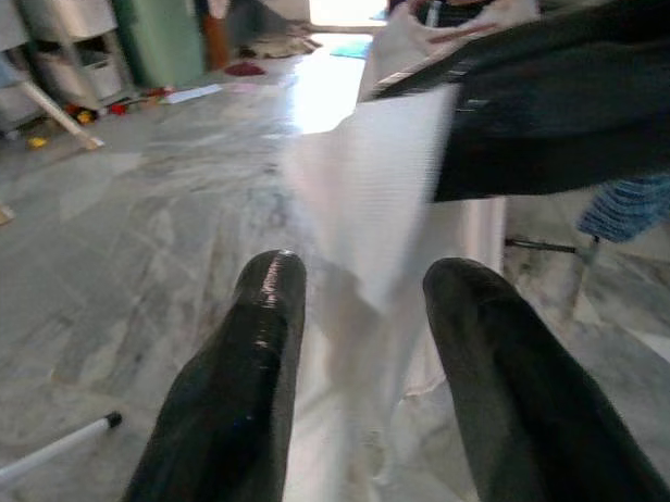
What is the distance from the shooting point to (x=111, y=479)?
2.703 feet

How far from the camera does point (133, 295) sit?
1.13m

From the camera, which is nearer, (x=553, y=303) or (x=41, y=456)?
(x=41, y=456)

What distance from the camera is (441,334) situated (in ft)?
0.29

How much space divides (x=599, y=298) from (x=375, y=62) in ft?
2.92

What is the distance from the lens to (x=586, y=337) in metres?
1.05

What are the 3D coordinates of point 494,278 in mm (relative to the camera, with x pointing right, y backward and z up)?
(31, -85, -5)

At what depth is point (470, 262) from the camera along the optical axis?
0.310ft

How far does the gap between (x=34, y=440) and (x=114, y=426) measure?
0.15 m

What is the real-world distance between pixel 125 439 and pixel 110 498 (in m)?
0.10

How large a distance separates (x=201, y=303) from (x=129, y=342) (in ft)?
0.61

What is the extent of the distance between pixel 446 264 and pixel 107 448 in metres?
0.97

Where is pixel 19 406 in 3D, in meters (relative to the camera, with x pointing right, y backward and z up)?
(-0.657, -0.914, -0.325)

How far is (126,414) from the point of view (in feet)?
2.96

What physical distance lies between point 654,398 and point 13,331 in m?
1.47

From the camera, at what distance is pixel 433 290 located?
9.4 centimetres

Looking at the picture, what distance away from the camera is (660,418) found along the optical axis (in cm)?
89.2

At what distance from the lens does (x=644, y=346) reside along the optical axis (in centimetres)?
102.3

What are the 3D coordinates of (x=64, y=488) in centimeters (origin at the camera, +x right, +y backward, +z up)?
(-50.2, -81.6, -44.2)
